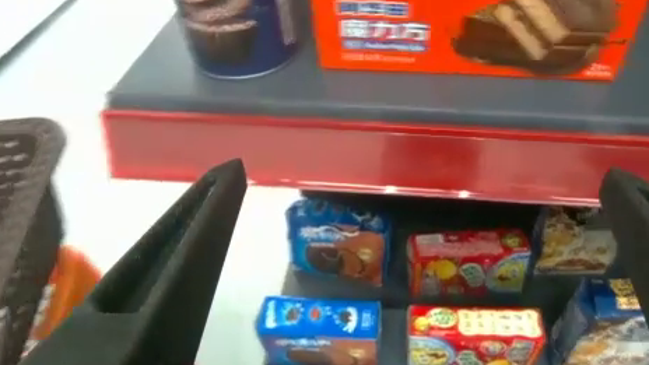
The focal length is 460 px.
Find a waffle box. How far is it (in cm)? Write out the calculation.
Position in the image: (493, 11)
Endpoints: (314, 14), (642, 14)
Apparent span = 642 − 314 = 328 px
Physical span ≈ 16.7 cm
Depth = focal length × physical span ÷ apparent span = 460 × 16.7 ÷ 328 = 23.4 cm
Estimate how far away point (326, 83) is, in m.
0.26
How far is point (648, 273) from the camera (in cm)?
10.5
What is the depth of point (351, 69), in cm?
26.8
